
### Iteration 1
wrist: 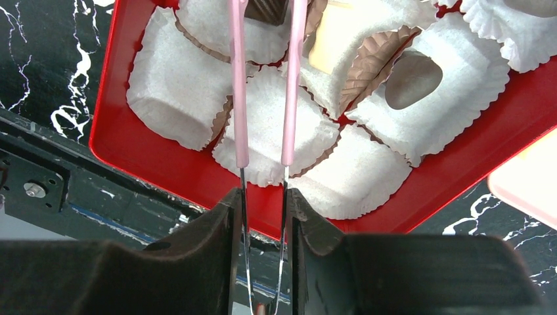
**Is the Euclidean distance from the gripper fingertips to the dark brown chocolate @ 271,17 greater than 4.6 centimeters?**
Yep.

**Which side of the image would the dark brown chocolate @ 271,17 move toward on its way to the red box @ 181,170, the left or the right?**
Left.


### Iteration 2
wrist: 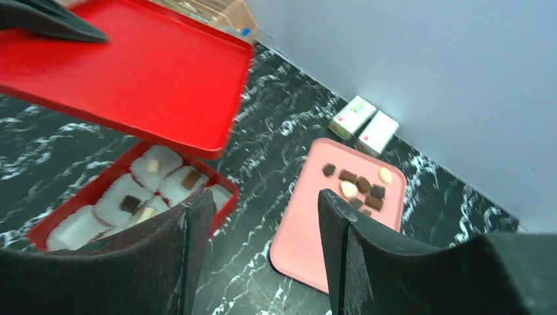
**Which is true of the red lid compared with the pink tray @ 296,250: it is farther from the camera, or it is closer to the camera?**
Closer.

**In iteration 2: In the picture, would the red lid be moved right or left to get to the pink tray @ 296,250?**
Right.

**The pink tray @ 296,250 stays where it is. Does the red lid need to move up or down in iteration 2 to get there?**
Down.

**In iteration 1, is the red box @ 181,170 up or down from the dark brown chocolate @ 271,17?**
Down.

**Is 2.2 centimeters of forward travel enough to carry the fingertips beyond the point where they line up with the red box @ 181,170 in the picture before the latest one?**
Nope.

